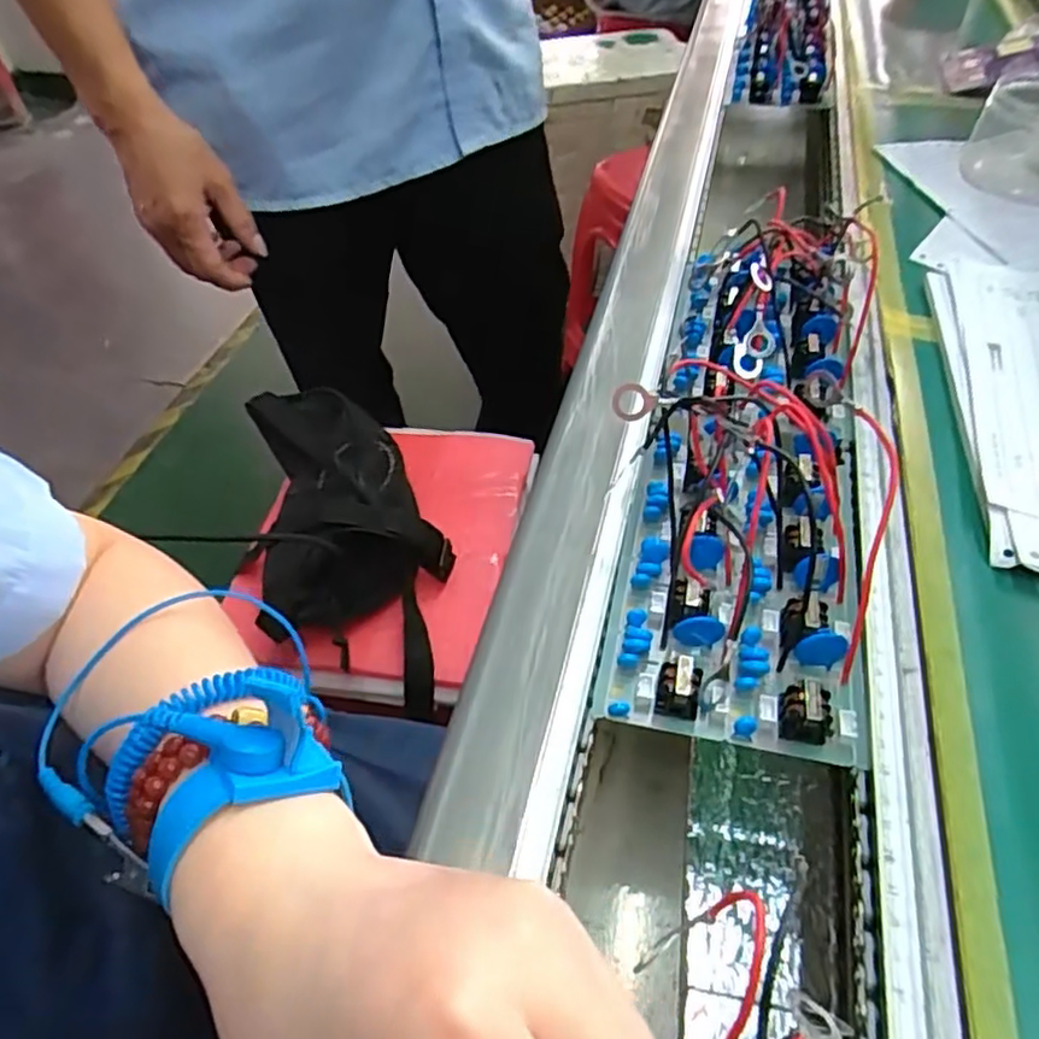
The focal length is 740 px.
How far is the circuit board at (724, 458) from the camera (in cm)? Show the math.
Edges: (779, 219), (734, 743)
Real size ≈ 25.6 cm
Size in the image = √((779 - 734)² + (743 - 219)²) = 526 px
Depth = focal length · real size / size in the image = 740 · 25.6 / 526 = 36.0 cm
